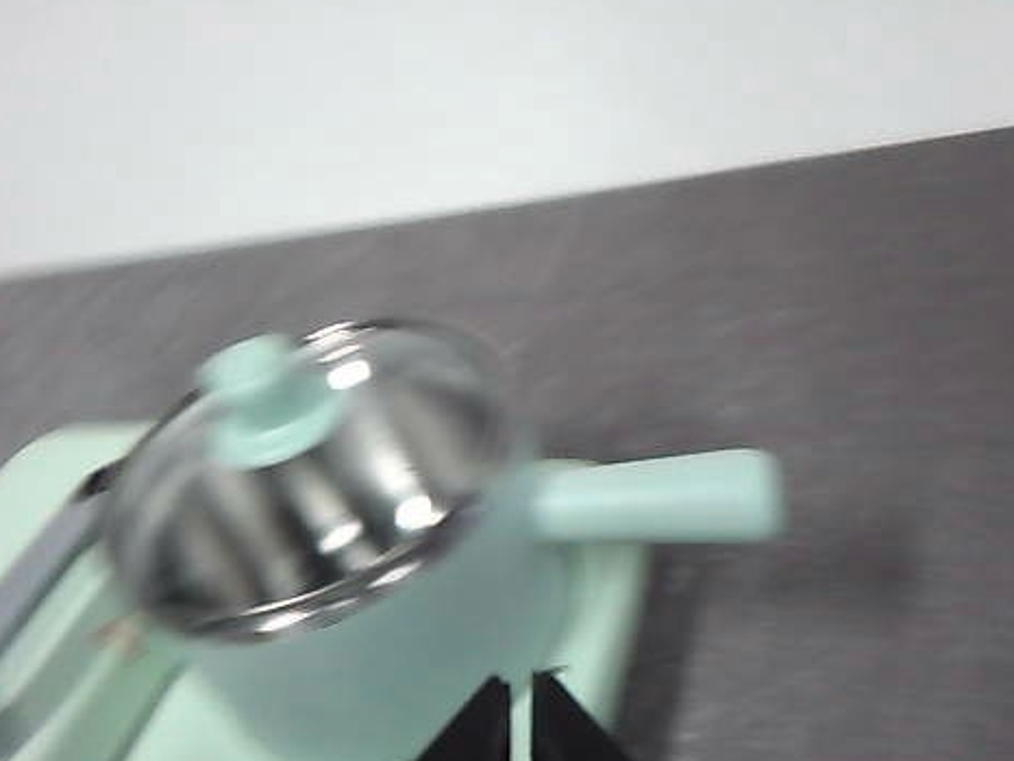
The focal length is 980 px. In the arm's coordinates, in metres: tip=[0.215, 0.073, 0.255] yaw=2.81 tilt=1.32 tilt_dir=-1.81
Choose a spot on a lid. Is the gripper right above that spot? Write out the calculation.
Lid: at (327, 459)
Where the gripper would land: below the picture
Error right in the picture ~ -0.094 m
Error up in the picture ~ 0.188 m
Picture right, in the arm's axes = (cos(yaw), sin(yaw)) = (cos(2.81), sin(2.81)) = (-0.946, 0.326)
Picture up, in the arm's axes = (-sin(yaw), cos(yaw)) = (-0.326, -0.946)
Move = error right * picture right + error up * picture up = -0.094 * (-0.946, 0.326) + 0.188 * (-0.326, -0.946) = (0.028, -0.208) m
New position = tip + move = (0.215, 0.073) + (0.028, -0.208) = (0.243, -0.135) m
Length of the move = sqrt(0.028**2 + (-0.208)**2) = 0.210 m
Lined up (within 0.02 m)? 0.210 >= 0.02, so no
